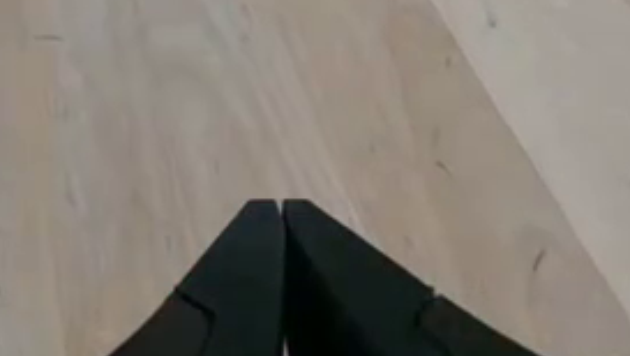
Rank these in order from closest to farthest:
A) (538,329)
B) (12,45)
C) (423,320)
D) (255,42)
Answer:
(423,320)
(538,329)
(255,42)
(12,45)

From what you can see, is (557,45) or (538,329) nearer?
(538,329)

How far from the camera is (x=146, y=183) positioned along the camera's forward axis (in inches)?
9.30

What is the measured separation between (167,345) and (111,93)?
0.679 feet

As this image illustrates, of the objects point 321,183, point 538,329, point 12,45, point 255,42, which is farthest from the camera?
point 12,45

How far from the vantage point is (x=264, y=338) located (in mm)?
67

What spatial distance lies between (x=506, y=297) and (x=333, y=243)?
116mm

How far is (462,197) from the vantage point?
211 mm

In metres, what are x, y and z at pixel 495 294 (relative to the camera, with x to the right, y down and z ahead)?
(0.043, 0.028, 0.197)

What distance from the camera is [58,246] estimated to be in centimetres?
23.3

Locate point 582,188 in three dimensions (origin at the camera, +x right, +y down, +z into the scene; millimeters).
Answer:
(67, 2, 205)

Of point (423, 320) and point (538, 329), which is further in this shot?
point (538, 329)

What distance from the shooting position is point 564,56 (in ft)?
0.734

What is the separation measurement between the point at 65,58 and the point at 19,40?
28 mm

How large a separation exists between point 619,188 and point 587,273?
0.081 feet

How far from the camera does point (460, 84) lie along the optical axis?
0.227 m

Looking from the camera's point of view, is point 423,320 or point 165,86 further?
point 165,86

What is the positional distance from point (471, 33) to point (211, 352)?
0.189m

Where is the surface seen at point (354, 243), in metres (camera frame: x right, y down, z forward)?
(0.004, 0.008, 0.092)

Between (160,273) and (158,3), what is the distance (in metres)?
0.108

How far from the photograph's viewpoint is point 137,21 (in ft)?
0.890

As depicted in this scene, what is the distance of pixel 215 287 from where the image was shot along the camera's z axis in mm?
76

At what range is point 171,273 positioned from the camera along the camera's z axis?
0.721ft
